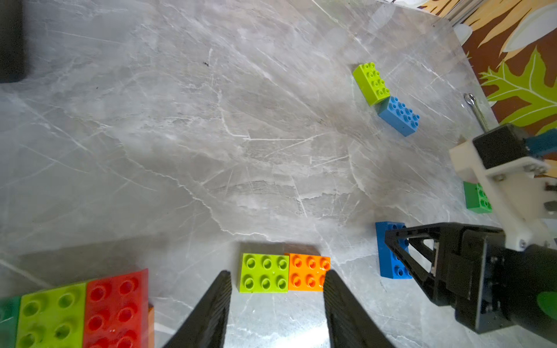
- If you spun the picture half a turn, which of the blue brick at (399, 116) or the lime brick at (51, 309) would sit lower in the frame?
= the blue brick
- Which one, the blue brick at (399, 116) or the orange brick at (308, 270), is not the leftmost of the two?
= the blue brick
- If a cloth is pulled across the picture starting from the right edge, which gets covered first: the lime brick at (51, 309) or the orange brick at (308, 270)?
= the orange brick
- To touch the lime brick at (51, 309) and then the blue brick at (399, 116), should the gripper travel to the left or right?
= right
